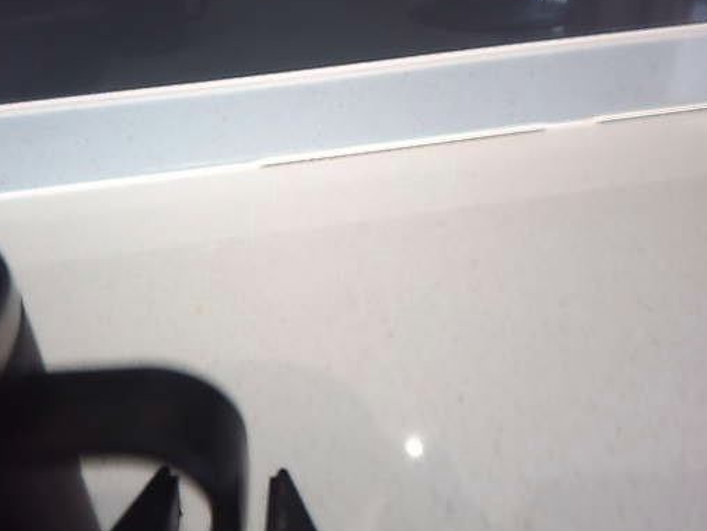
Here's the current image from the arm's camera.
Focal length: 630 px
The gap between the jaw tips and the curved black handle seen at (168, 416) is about 1.7 cm.
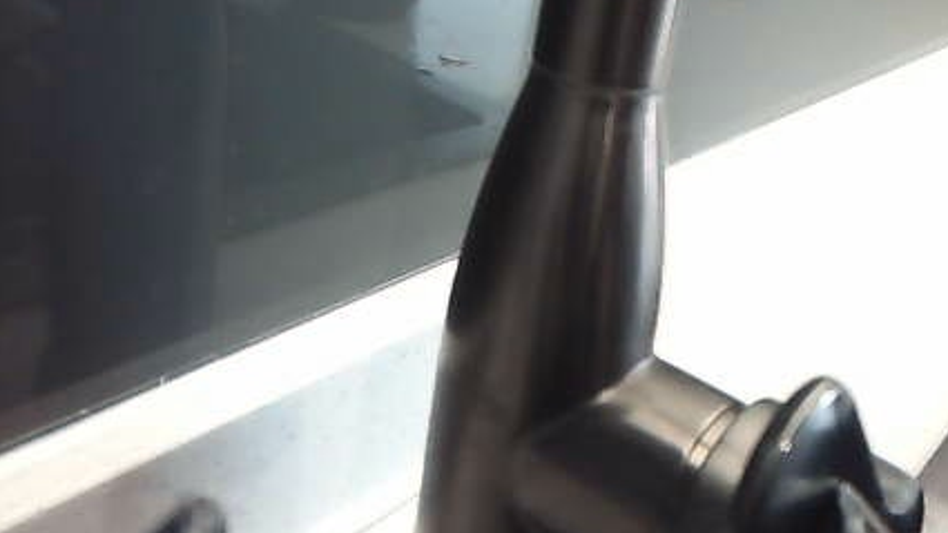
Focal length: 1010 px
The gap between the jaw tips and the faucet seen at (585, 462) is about 8.5 cm.
